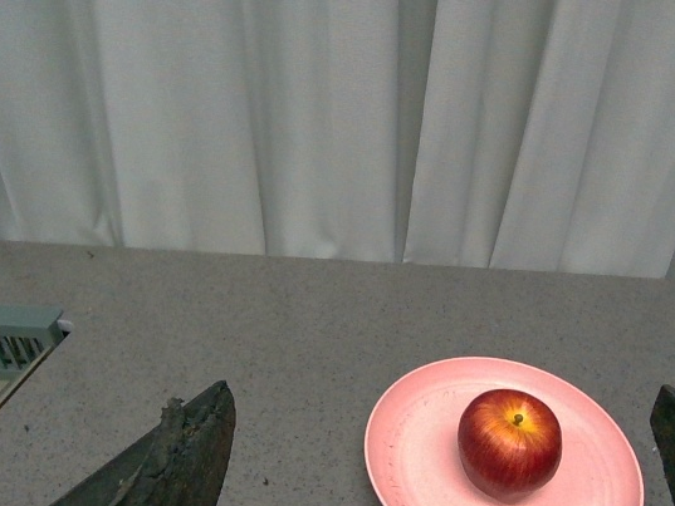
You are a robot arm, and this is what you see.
Ignoring sideways offset, the apple seen at column 509, row 442 is ahead of the fingertips along the gripper's pointing direction by 18.8 centimeters.
According to the wrist camera, the apple seen at column 509, row 442 sits relative to the claw's center line at 20.0 centimeters down.
The side of the gripper that the apple seen at column 509, row 442 is on is the right.
